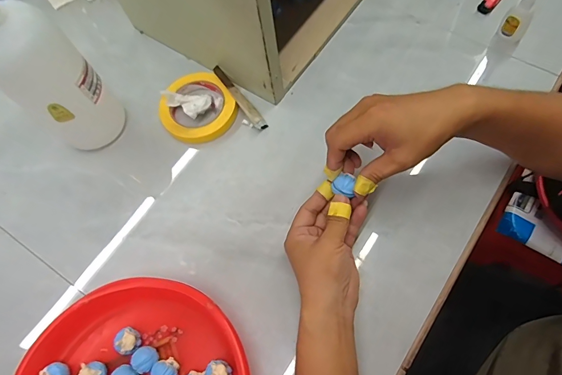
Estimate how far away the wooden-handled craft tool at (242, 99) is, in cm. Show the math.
Edge pixels: (215, 66), (263, 129)
Real span across the view: about 11.3 cm
Span in pixels = sqrt((263 - 215)^2 + (129 - 66)^2) = 79 px
Focal length: about 350 px
Distance = focal length * real span / span in pixels = 350 * 11.3 / 79 = 50.1 cm
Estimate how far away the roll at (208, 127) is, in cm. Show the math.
Edge pixels: (158, 107), (238, 107)
Real span across the view: about 11.4 cm
Span in pixels = 238 - 158 = 80 px
Distance = focal length * real span / span in pixels = 350 * 11.4 / 80 = 49.9 cm
